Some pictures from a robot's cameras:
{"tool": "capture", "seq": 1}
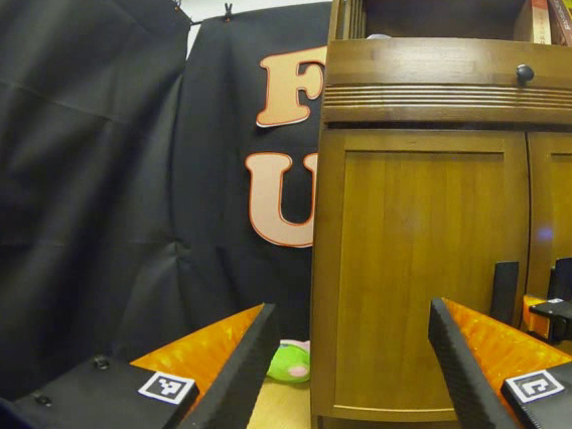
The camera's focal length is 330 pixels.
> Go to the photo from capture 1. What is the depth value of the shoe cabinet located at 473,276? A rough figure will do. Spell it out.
Fourteen inches.
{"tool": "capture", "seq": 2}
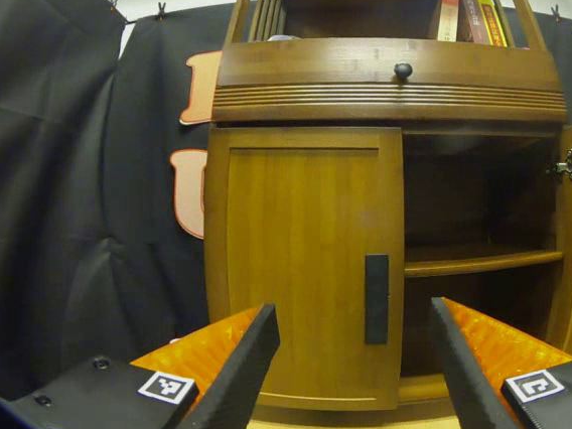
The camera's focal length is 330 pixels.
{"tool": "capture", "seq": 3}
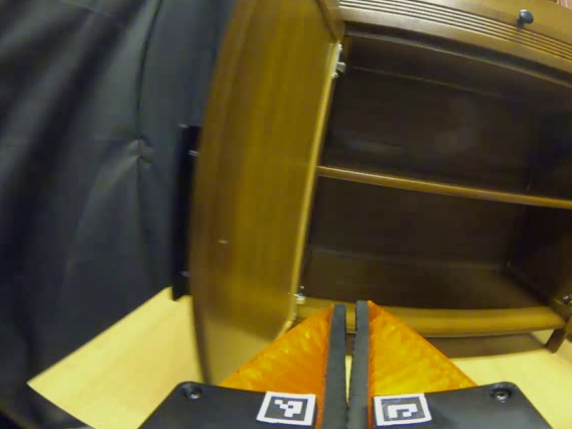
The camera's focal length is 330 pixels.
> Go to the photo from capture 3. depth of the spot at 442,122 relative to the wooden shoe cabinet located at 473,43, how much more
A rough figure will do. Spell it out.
Thirteen inches.
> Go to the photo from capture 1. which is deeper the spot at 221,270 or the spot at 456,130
The spot at 221,270.
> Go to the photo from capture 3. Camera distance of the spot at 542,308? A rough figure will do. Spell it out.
Twenty inches.
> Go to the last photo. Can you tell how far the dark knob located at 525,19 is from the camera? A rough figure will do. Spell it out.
Twelve inches.
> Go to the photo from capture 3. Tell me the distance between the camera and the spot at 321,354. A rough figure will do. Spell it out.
Four inches.
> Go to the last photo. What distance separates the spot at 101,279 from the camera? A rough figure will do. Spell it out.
Thirty-four inches.
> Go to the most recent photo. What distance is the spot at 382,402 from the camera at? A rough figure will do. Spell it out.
Three inches.
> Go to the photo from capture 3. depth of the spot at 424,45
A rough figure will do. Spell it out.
Fourteen inches.
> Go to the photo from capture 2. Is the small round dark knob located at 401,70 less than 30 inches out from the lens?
Yes.
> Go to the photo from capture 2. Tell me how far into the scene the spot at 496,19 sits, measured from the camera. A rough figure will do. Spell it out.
Eighteen inches.
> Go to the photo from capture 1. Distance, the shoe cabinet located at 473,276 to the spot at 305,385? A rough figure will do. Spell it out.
Eighteen inches.
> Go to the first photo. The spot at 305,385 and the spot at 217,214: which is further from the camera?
The spot at 217,214.
